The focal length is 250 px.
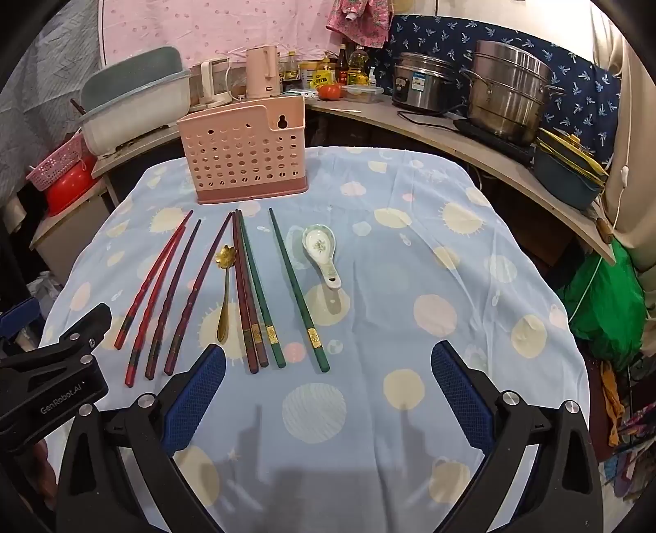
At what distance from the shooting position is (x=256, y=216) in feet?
1.094

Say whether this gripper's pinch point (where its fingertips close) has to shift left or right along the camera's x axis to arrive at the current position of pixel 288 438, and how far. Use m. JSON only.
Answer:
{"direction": "left", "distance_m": 0.031}

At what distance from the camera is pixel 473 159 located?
0.498m

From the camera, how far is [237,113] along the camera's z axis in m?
0.268

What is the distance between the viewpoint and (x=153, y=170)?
1.542ft

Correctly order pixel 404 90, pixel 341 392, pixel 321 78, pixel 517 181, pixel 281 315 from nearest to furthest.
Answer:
pixel 341 392
pixel 281 315
pixel 517 181
pixel 404 90
pixel 321 78

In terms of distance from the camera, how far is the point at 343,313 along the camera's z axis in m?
0.233

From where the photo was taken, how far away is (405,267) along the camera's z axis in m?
0.269

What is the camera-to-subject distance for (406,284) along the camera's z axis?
25.4 centimetres

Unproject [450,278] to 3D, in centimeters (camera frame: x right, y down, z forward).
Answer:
(13.1, 0.3, 25.6)

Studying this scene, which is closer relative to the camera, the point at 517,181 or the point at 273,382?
the point at 273,382

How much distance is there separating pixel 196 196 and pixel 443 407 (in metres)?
0.456

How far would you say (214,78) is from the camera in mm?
666

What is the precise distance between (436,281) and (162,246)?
351 mm

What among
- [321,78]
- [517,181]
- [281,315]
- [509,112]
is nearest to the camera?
[281,315]

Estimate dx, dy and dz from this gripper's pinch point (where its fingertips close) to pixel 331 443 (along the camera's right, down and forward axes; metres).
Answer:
(0.000, 0.083, 0.024)

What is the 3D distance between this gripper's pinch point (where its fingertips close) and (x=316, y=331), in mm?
93

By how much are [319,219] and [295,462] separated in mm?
278

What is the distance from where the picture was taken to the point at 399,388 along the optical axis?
18.1 centimetres

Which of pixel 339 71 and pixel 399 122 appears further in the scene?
pixel 339 71

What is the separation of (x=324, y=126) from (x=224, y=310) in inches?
38.73

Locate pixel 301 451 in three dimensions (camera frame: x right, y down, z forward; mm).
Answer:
(-20, 124, 149)

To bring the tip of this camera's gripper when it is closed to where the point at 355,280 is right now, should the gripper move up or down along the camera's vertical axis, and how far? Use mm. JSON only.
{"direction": "up", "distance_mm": 32}

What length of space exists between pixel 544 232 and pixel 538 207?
9.0 cm

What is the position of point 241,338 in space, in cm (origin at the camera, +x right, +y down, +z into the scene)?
(-7.9, 5.5, 21.3)

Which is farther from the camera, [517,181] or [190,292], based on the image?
[517,181]

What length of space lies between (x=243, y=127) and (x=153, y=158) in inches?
21.50
